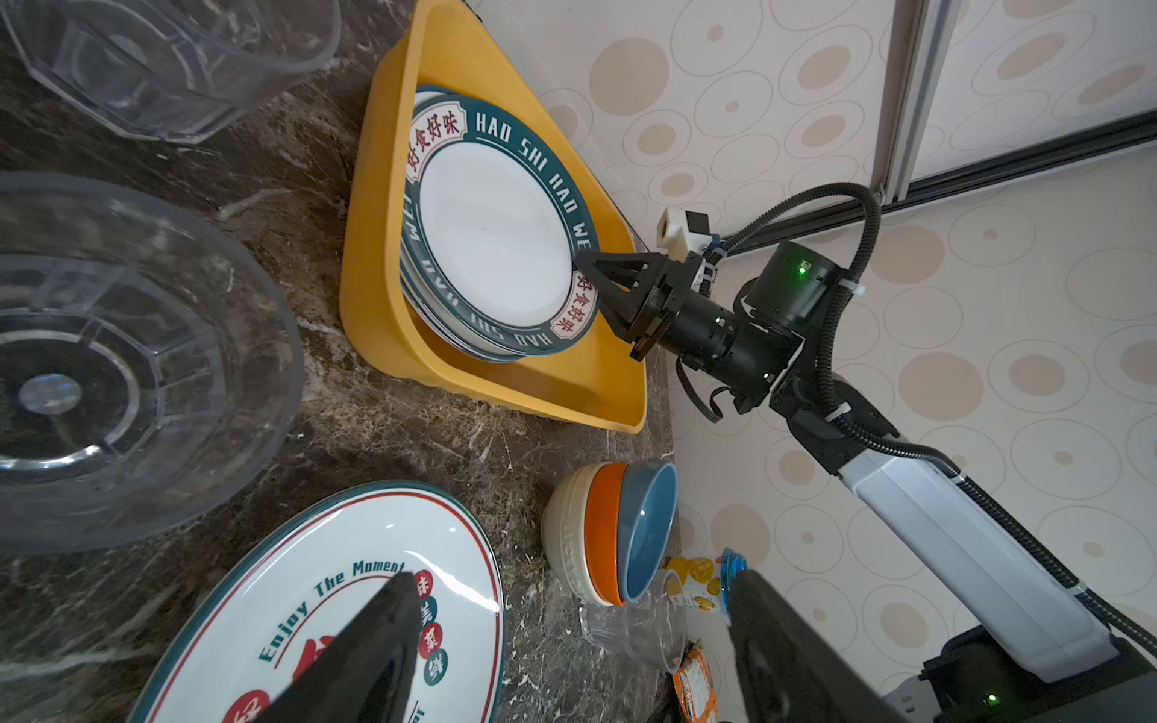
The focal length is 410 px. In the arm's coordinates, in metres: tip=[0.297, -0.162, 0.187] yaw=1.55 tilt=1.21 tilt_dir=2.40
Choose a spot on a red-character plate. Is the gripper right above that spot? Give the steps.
Red-character plate: at (350, 582)
Where the gripper would land: (242, 559)
Error right in the picture ≈ 0.061 m
Error up in the picture ≈ -0.017 m
Picture right, in the arm's axes = (cos(yaw), sin(yaw)) = (cos(1.55), sin(1.55)) = (0.021, 1.000)
Picture up, in the arm's axes = (-sin(yaw), cos(yaw)) = (-1.000, 0.021)
Move = error right · picture right + error up · picture up = 0.061 · (0.021, 1.000) + (-0.017) · (-1.000, 0.021) = (0.018, 0.061) m
New position = tip + move = (0.297, -0.162) + (0.018, 0.061) = (0.315, -0.101) m
Length of the move = √(0.018² + 0.061²) = 0.064 m
Lined up (within 0.02 m)? 0.064 ≥ 0.02, so no
